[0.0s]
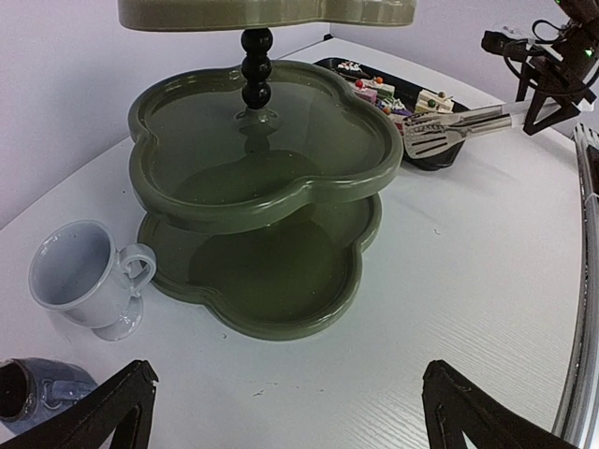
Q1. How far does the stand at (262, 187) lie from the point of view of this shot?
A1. 0.209m.

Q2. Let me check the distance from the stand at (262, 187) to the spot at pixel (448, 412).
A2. 0.169m.

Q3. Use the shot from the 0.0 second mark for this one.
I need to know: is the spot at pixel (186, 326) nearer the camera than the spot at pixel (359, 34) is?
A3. Yes.

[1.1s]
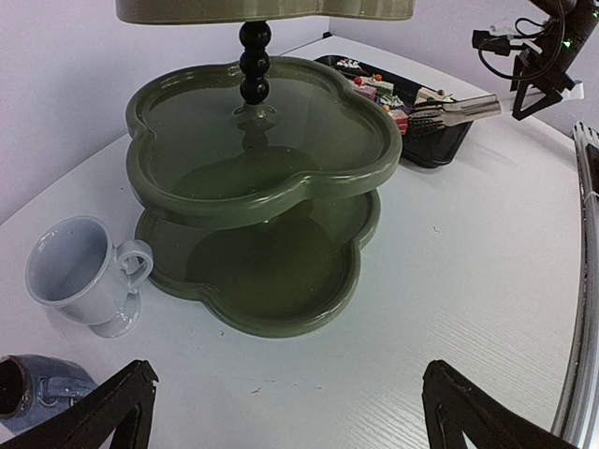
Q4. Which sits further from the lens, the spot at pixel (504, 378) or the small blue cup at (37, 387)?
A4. The spot at pixel (504, 378).

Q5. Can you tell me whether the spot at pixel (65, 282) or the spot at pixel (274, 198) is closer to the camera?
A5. The spot at pixel (274, 198).

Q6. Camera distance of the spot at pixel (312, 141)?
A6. 0.245m.

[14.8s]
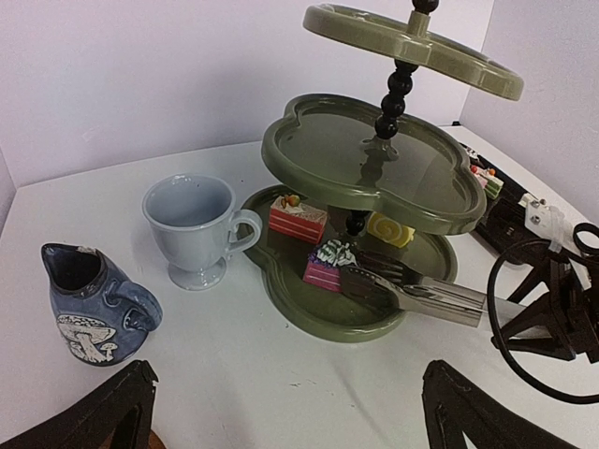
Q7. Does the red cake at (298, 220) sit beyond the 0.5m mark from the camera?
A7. No.

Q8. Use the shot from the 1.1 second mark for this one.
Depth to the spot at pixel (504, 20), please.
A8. 0.526m.

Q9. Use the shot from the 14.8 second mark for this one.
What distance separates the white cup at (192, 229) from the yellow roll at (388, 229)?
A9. 0.246m.

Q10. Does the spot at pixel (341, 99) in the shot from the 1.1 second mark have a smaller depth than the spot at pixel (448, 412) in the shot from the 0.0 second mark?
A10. No.

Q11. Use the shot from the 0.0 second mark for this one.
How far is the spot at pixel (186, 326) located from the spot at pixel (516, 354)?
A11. 0.335m.

